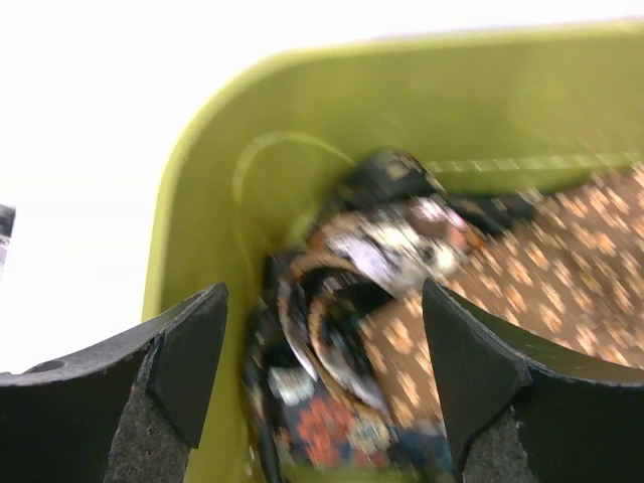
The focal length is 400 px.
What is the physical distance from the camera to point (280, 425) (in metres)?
0.227

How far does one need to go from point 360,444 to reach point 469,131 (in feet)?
0.615

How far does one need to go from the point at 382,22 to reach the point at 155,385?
0.392m

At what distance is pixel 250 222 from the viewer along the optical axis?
0.235 metres

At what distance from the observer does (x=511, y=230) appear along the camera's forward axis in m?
0.265

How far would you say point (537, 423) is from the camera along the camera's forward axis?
0.224ft

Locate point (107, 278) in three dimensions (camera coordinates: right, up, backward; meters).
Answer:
(-0.190, -0.030, -0.339)

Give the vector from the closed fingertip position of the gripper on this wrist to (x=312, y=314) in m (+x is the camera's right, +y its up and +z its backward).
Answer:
(-0.007, -0.023, -0.084)

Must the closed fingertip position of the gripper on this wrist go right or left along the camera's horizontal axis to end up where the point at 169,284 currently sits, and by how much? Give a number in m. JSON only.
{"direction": "left", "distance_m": 0.064}

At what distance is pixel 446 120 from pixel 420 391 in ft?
0.480

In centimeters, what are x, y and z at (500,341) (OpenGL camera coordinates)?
(4.0, -2.2, -9.0)

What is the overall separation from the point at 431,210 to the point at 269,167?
98 millimetres

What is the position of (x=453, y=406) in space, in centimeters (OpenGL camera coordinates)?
(3.7, -4.7, -11.4)

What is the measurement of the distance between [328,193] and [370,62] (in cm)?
10.6

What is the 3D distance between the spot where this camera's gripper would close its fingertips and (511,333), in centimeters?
7.1

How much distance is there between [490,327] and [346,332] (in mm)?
146

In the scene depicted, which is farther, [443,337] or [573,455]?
[443,337]

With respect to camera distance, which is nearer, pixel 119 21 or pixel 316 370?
pixel 316 370

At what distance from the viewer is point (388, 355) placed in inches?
8.12

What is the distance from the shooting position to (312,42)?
0.383m

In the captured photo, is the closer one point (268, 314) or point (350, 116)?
point (350, 116)

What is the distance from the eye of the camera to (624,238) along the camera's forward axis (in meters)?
0.241

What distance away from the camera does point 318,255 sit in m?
0.242

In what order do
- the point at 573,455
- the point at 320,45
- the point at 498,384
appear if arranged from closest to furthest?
1. the point at 573,455
2. the point at 498,384
3. the point at 320,45

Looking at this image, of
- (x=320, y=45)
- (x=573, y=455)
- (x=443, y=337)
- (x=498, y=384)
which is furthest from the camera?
(x=320, y=45)

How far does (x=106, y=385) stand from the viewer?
0.225 feet

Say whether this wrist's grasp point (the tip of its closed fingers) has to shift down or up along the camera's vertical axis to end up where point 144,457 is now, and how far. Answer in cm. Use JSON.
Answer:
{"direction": "down", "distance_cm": 2.7}
